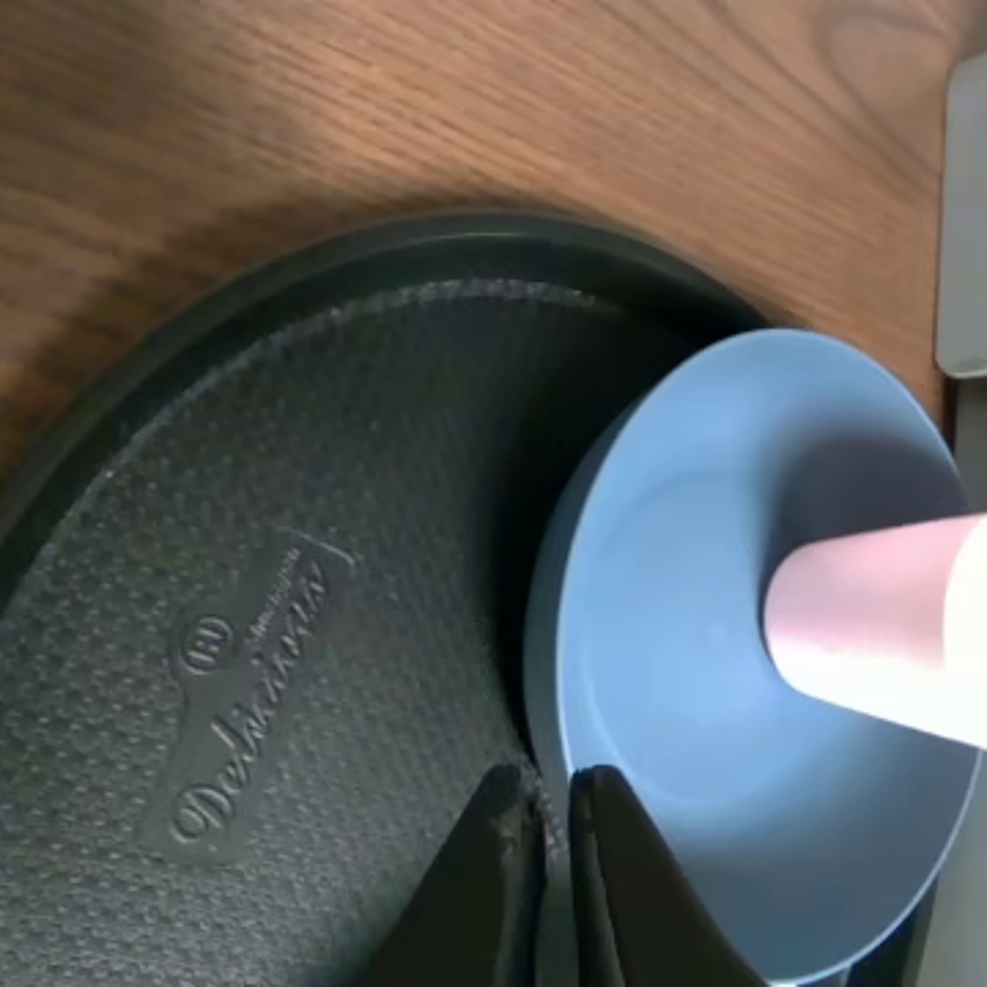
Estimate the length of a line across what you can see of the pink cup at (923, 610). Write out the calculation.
Real size ≈ 6.4 cm
Endpoints: (923, 525), (923, 730)
Size in pixels = 730 − 525 = 205 px
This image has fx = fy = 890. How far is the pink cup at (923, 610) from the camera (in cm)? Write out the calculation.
Depth = focal length × real size ÷ size in pixels = 890 × 6.4 ÷ 205 = 27.8 cm
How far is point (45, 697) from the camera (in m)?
0.20
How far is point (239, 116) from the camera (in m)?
0.24
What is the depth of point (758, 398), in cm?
30.6
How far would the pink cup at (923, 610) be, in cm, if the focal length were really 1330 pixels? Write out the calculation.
Depth = focal length × real size ÷ size in pixels = 1330 × 6.4 ÷ 205 = 41.5 cm
